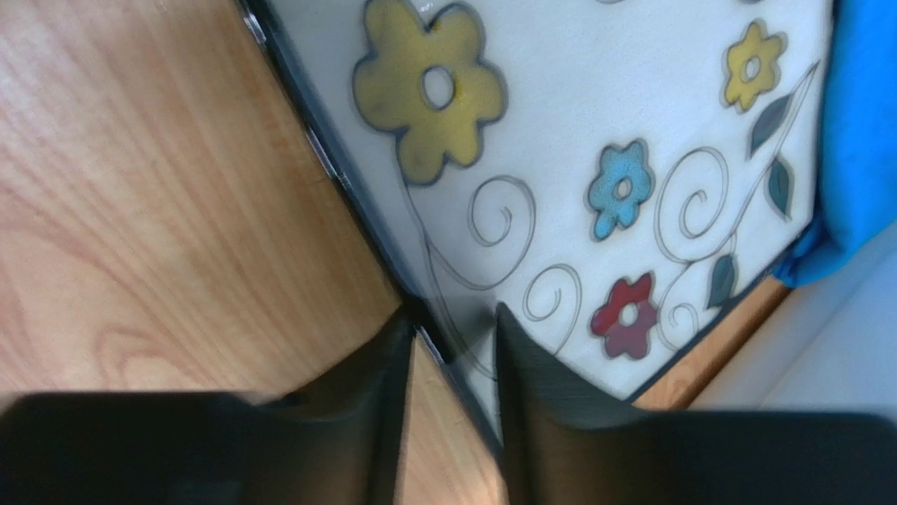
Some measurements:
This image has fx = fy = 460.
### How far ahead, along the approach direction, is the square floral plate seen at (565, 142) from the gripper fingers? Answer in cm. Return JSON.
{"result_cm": 4.7}

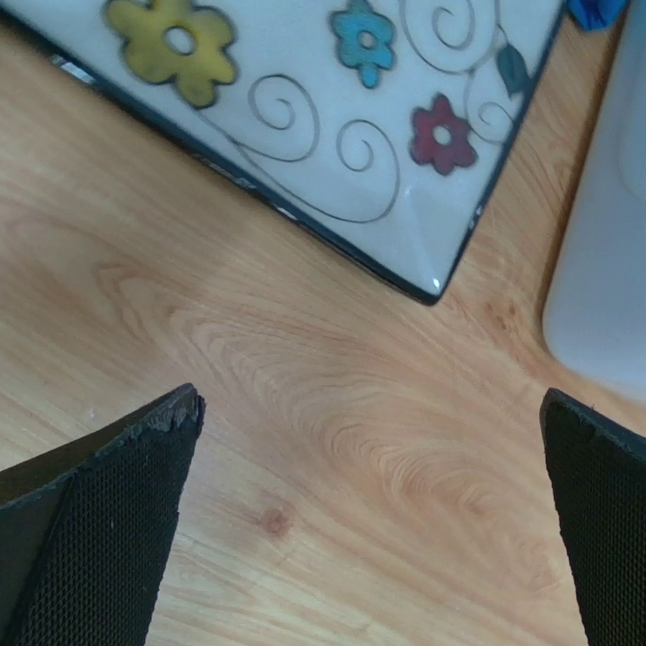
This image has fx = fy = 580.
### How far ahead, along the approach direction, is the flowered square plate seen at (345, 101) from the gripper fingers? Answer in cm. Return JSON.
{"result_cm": 16.4}

